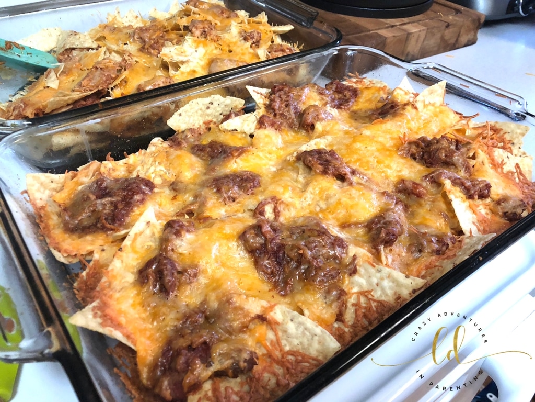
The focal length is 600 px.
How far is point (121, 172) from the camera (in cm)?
37.2
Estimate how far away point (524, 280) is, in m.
0.30
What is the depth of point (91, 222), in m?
0.34
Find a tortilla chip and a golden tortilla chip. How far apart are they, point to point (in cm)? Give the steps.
Tortilla chip: pixel (121, 279), depth: about 30.0 cm
Golden tortilla chip: pixel (204, 111), depth: about 41.1 cm
Gap across the image: about 10.5 cm
Depth gap = 41.1 - 30.0 = 11.1 cm
Distance = sqrt(gap across the image^2 + depth gap^2) = sqrt(10.5^2 + 11.1^2) = 15.3 cm
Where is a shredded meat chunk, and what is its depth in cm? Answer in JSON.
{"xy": [295, 253], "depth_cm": 31.3}
